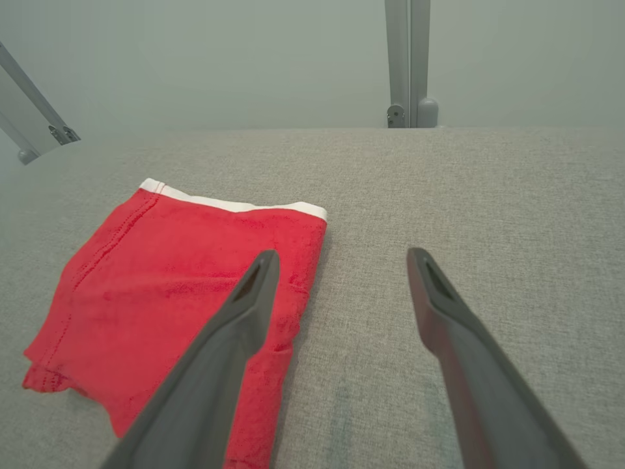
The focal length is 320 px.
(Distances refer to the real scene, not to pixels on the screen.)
Checking: how far is the spot at pixel [224, 281] from the spot at pixel [545, 328]? No need to be exact.
Answer: Around 191 mm
Checking: how far is the spot at pixel [80, 45] from the spot at pixel [398, 372]? No need to be exact.
Answer: Around 986 mm
Checking: how far is the spot at pixel [21, 33] from the spot at pixel [390, 315]? No need to be exact.
Answer: Around 1100 mm
Quick one: how much further out is the spot at pixel [21, 33] than the spot at pixel [398, 372]? No need to be exact.
Answer: Around 598 mm
